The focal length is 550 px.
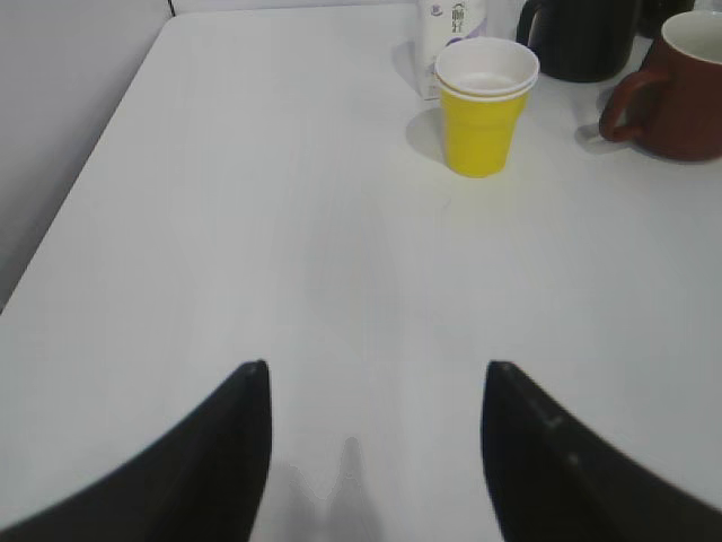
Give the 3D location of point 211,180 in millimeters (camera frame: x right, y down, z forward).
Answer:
(-120, -58, 447)

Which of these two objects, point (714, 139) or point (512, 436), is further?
point (714, 139)

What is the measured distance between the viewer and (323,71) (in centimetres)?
55.2

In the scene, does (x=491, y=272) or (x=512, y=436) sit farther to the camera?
(x=491, y=272)

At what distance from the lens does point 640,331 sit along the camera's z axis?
1.080 ft

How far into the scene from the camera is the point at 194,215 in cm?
42.0

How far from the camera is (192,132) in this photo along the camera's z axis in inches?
19.39

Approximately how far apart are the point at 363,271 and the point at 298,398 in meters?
0.099

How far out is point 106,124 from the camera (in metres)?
0.549

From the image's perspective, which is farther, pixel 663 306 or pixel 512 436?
pixel 663 306

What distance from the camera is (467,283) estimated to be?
0.360 m

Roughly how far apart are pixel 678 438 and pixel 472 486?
0.109 metres

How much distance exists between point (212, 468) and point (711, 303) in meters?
0.347

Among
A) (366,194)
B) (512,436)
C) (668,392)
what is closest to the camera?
(512,436)

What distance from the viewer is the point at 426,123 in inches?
19.02

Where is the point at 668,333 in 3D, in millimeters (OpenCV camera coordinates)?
(179, 47, 327)

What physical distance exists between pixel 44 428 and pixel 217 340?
0.102m

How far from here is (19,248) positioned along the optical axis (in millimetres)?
453

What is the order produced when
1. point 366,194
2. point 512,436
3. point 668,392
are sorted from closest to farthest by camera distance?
point 512,436 < point 668,392 < point 366,194

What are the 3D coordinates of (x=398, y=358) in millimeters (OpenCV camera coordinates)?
(22, 62, 325)

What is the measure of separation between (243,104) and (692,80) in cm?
36.4

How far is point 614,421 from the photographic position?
29.3 cm
